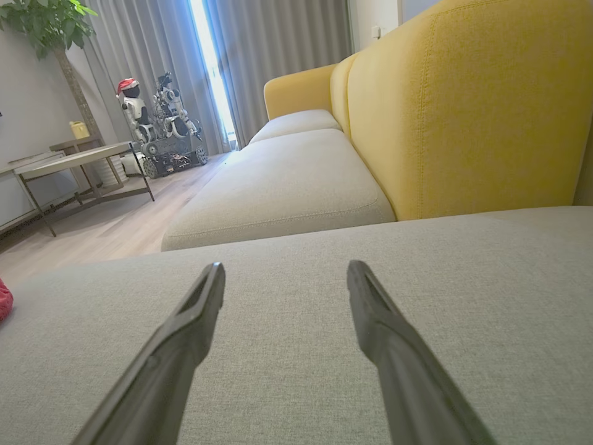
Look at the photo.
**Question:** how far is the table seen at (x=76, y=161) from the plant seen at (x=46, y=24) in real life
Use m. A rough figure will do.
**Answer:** 1.88 m

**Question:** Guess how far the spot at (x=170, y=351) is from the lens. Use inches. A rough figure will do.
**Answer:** 3 in

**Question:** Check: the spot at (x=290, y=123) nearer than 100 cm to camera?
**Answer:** No

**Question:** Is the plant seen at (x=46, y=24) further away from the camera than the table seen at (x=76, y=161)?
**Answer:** Yes

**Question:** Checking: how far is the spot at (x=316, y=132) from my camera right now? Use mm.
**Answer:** 1514 mm

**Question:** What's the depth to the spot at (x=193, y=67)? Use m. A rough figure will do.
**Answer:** 3.62 m

